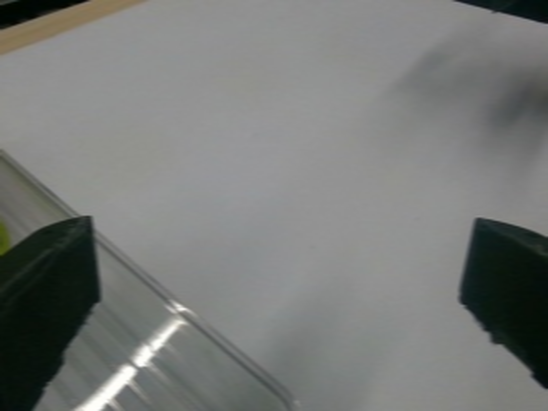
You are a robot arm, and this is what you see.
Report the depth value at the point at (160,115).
28 cm.
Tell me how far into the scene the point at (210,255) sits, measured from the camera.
20 cm.
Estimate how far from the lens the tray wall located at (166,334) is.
17 cm.
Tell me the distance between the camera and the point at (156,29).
37 cm.
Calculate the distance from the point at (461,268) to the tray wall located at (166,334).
16 cm.
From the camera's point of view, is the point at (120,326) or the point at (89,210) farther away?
The point at (89,210).
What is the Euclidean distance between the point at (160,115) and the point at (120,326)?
17 cm.
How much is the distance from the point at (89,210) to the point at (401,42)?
35 cm.
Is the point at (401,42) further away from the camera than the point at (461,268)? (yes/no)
Yes.
